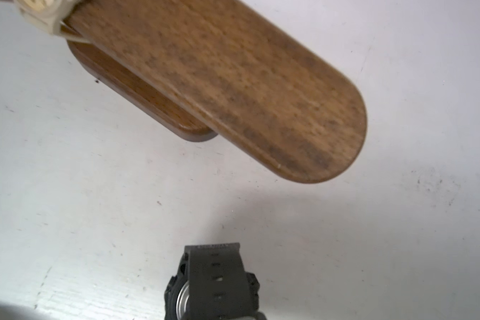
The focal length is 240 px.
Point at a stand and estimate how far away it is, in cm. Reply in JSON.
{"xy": [228, 87], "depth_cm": 11.1}
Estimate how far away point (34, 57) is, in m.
0.181
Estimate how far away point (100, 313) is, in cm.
16.5
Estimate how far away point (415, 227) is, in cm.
19.6
